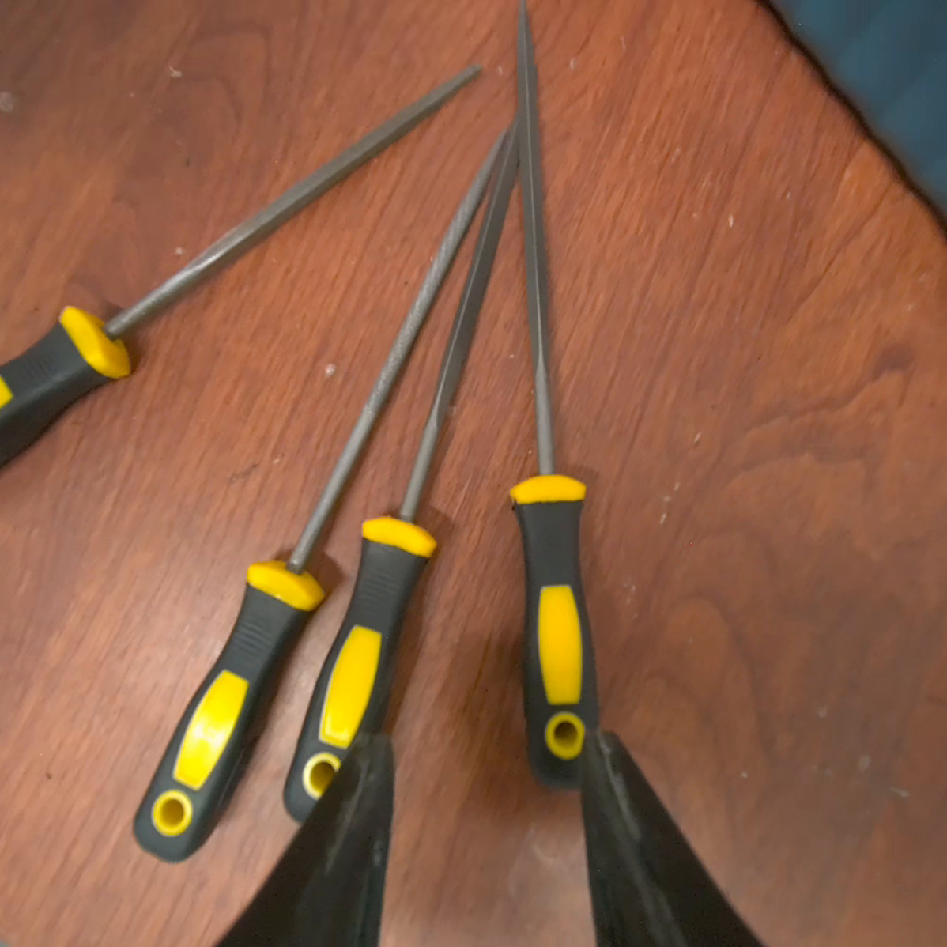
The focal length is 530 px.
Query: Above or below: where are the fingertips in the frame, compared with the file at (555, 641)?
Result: Below
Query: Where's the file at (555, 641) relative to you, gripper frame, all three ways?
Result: Right 1.1 centimeters, up 0.7 centimeters, forward 2.3 centimeters
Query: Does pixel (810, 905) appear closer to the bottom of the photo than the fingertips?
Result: Yes
